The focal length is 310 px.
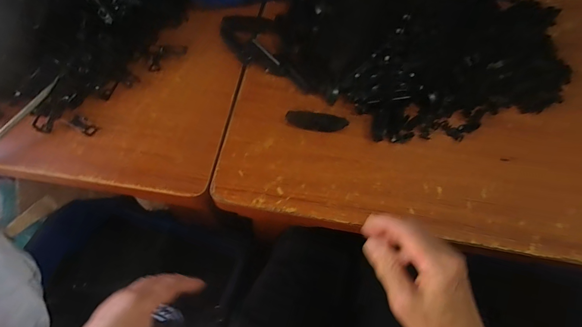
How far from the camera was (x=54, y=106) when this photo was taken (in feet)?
1.343

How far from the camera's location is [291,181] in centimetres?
38.1

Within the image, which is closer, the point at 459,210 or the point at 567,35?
the point at 459,210

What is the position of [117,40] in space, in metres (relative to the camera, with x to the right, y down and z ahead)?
(-0.246, -0.175, 0.446)

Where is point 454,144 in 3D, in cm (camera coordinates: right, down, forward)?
(21.7, -2.6, 41.8)

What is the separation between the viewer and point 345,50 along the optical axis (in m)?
0.454

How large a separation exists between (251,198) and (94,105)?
0.252 meters

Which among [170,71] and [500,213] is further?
[170,71]

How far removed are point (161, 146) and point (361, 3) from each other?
35.3 cm

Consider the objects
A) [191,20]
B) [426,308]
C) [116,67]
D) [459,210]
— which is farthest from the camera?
[191,20]

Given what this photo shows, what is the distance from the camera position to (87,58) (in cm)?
42.2

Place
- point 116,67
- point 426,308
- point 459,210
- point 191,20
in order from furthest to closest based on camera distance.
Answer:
point 191,20 > point 116,67 > point 459,210 > point 426,308

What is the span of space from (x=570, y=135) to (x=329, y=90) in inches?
13.37

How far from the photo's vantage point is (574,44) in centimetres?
53.2

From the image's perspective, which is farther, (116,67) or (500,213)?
(116,67)

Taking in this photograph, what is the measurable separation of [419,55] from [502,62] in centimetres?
12.0

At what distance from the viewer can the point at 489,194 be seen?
387 millimetres

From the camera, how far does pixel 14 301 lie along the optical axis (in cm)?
51.6

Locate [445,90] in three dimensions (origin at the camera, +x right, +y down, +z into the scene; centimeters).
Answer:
(21.4, -10.1, 43.4)

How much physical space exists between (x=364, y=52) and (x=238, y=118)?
206mm

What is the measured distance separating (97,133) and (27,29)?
0.157 m

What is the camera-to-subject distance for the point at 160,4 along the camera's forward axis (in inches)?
19.27

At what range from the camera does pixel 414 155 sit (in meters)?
0.408
